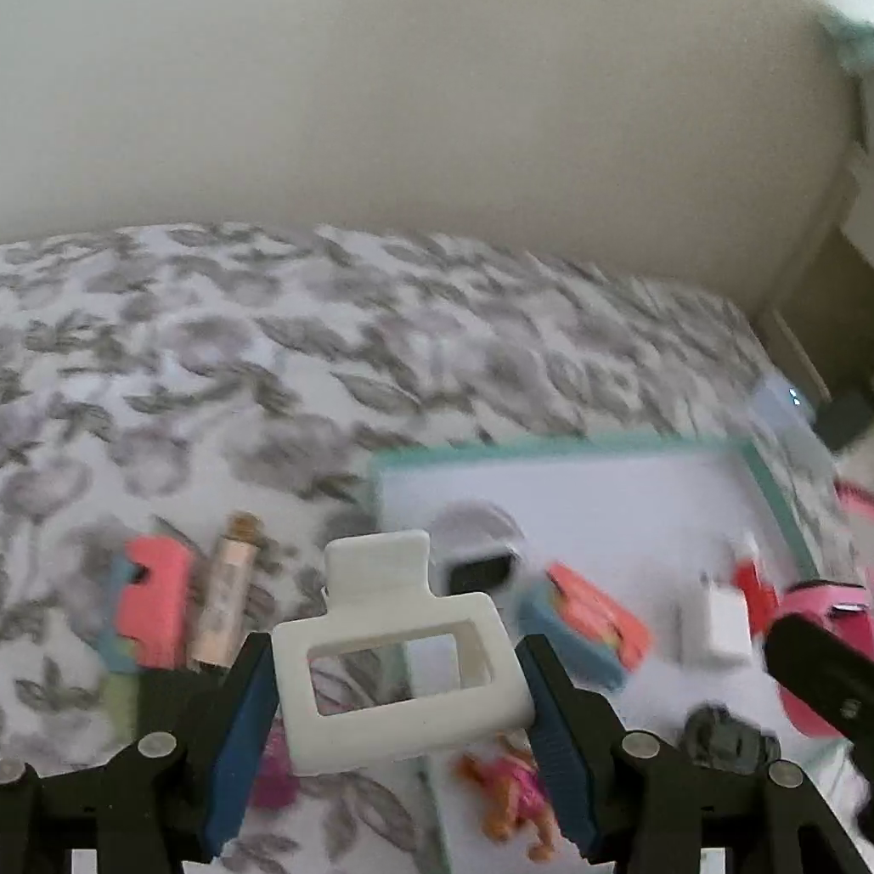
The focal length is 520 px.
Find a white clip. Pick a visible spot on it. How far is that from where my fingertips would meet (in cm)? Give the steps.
Where the fingertips would meet: at (392, 647), depth ≈ 13.1 cm
White clip: at (383, 601), depth ≈ 11.7 cm
Ahead = object depth - fingertip depth = 11.7 - 13.1 = -1.4 cm
Right of the fingertips ≈ -0.2 cm
Down from the fingertips ≈ -1.5 cm
Total distance = √(ahead² + right² + down²) = √((-1.4)² + (-0.2)² + (-1.5)²) = 2.1 cm
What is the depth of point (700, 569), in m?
0.294
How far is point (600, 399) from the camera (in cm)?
36.4
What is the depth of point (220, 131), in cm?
38.9
